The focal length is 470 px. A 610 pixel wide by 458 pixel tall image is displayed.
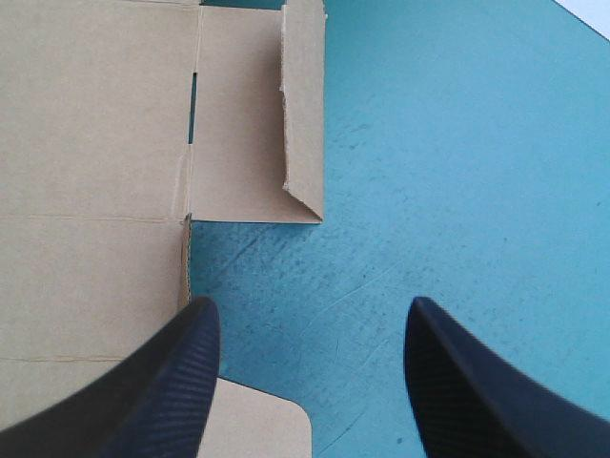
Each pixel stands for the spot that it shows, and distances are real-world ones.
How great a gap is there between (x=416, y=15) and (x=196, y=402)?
39.3cm

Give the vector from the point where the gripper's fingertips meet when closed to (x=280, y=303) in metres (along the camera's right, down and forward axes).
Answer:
(-0.019, 0.040, 0.225)

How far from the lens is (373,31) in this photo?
1.330ft

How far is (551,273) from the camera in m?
0.37

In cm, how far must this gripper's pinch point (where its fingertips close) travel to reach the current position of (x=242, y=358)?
23.2

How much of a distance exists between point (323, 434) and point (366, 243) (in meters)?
0.14

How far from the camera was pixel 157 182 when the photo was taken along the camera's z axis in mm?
357

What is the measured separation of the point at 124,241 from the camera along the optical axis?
13.59 inches

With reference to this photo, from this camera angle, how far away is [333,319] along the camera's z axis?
0.35 m

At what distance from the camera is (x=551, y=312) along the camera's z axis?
367 mm

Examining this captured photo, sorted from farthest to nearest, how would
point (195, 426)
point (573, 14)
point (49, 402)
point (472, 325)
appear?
point (573, 14) > point (472, 325) > point (49, 402) > point (195, 426)

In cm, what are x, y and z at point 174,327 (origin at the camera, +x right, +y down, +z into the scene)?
(-2.7, 2.6, 10.0)

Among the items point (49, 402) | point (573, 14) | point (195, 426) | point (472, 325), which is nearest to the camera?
point (195, 426)

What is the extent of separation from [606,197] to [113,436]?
0.43 meters

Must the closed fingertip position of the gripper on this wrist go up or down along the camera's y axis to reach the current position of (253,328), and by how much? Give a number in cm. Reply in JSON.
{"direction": "down", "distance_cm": 5.6}

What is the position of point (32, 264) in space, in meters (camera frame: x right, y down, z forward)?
(-0.192, 0.041, 0.336)

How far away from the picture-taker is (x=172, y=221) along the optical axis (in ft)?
1.16

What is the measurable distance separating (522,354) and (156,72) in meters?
0.36

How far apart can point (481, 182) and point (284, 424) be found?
0.785 feet

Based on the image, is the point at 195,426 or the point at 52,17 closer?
the point at 195,426

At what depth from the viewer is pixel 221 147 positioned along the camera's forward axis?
36.8 centimetres

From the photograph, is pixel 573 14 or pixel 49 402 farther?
pixel 573 14

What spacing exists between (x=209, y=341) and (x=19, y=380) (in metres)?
0.28

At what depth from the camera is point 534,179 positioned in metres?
0.39

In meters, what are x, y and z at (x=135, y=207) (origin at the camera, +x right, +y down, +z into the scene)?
(-0.125, 0.001, 0.352)

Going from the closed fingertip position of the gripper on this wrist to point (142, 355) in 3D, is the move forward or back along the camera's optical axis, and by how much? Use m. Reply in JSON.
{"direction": "back", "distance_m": 0.033}

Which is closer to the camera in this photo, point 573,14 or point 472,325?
point 472,325
